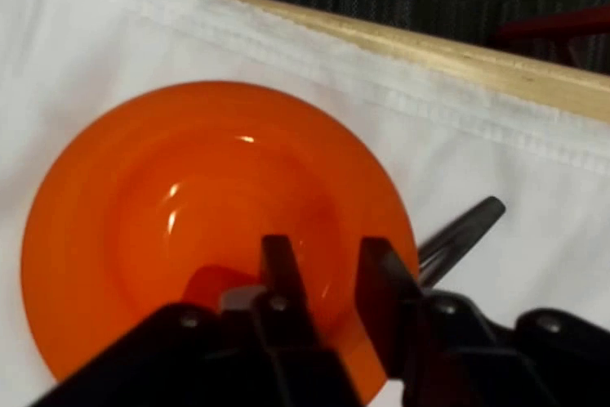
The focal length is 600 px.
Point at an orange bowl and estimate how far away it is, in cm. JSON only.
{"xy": [215, 164], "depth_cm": 20.4}
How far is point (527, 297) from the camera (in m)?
0.22
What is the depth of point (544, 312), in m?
0.12
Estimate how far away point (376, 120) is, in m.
0.21
